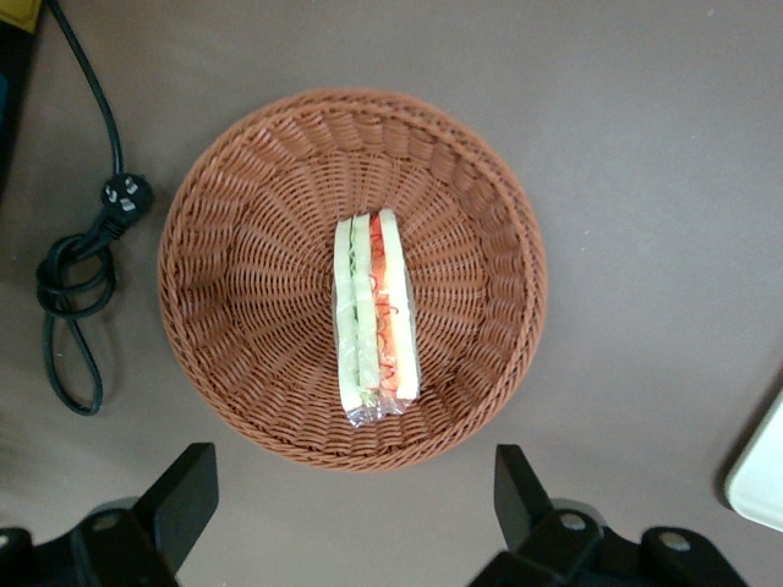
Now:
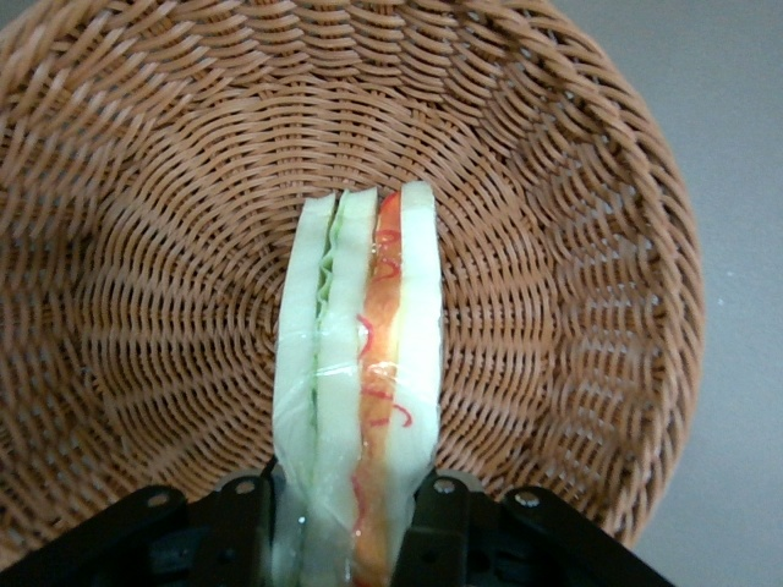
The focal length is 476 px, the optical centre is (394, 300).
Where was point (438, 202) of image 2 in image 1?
[410, 213]
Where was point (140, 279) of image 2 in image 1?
[259, 268]
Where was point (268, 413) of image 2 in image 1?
[333, 333]
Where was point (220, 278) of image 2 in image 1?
[301, 263]
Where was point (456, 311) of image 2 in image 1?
[426, 269]
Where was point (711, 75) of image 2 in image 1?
[563, 120]
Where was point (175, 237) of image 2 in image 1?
[276, 244]
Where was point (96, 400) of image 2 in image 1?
[242, 334]
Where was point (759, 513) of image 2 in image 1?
[617, 368]
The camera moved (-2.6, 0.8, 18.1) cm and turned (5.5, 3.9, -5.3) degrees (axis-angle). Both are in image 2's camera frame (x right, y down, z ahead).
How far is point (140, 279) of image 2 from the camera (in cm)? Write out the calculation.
In image 1: (259, 268)
Lens distortion: small
With the camera's turn undone = (259, 268) rotated by (-5.5, -3.9, 5.3) degrees = (225, 299)
Shift in x = 225 - 140 = 85 px
Pixels from centre = 225 - 394 = -169 px
Depth = (focal length * move right - pixels from centre * move ahead) / shift = (476 * (-2.6) - (-169) * 18.1) / 85 = (-1237.6 - (-3058.9)) / 85 = 1821.3 / 85 = 21.4 cm
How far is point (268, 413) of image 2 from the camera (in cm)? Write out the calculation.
In image 1: (333, 333)
Lens distortion: small
With the camera's turn undone = (333, 333) rotated by (-5.5, -3.9, 5.3) degrees = (294, 372)
Shift in y = 372 - 413 = -41 px
Pixels from centre = 372 - 300 = 72 px
Depth = (focal length * move down - pixels from centre * move ahead) / shift = (476 * 0.8 - 72 * 18.1) / (-41) = (380.8 - 1303.2) / (-41) = -922.4 / (-41) = 22.5 cm
